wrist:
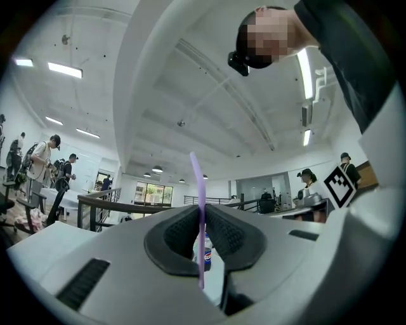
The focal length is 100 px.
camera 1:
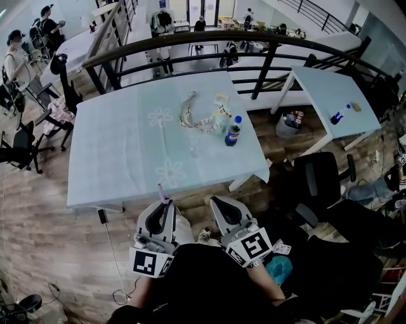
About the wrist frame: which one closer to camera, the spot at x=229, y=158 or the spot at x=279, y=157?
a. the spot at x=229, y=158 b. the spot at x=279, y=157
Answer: b
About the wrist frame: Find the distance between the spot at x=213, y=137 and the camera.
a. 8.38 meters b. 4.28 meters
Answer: b
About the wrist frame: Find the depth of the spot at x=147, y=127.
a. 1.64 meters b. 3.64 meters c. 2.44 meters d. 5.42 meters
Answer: b
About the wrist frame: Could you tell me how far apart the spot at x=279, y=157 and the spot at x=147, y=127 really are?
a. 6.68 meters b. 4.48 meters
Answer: a
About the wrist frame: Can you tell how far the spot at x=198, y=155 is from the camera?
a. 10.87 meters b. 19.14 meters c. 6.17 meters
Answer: c
